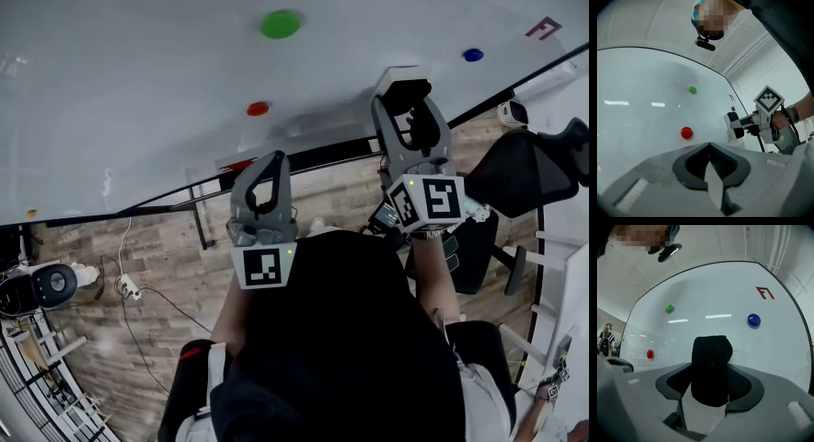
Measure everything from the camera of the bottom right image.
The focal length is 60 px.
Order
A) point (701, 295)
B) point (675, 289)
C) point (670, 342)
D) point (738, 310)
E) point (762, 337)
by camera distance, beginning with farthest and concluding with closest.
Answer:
point (675, 289) > point (701, 295) > point (670, 342) > point (738, 310) > point (762, 337)

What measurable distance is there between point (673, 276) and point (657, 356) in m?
0.498

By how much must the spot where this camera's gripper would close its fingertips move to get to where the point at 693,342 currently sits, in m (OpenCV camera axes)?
(-0.027, -0.029, 0.038)

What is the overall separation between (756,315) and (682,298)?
0.234 m

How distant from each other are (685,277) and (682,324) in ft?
0.966

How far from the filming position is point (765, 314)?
0.119 meters

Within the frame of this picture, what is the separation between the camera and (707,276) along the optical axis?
0.221 metres

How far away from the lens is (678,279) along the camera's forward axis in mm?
283

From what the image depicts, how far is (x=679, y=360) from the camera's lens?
0.141 m

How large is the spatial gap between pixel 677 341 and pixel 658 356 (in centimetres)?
8.3

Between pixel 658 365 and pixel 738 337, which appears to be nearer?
pixel 738 337

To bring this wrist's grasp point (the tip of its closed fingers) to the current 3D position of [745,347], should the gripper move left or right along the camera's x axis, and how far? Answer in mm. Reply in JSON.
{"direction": "right", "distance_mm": 82}

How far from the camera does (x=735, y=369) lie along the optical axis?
2.72 inches

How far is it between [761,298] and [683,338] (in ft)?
0.802

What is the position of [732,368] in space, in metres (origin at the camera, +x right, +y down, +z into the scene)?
(0.036, 0.046, 0.074)

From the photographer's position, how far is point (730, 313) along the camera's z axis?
14.3 centimetres

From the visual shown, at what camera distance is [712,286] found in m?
0.188

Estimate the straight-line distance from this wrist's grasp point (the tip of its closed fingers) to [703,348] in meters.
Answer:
0.033

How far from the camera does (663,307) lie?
0.225m

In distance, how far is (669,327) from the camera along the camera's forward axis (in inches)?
7.14

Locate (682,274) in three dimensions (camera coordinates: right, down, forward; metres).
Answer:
(-0.146, -0.359, 0.297)

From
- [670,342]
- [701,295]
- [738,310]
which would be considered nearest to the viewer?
[738,310]

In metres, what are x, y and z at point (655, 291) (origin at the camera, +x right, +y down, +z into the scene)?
(-0.346, -0.283, 0.330)

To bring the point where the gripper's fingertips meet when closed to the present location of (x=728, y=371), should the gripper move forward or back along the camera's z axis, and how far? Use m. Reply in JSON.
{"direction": "back", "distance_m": 0.032}

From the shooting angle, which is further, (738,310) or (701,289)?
(701,289)

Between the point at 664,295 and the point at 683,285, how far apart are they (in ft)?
0.365

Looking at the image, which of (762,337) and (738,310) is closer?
(762,337)
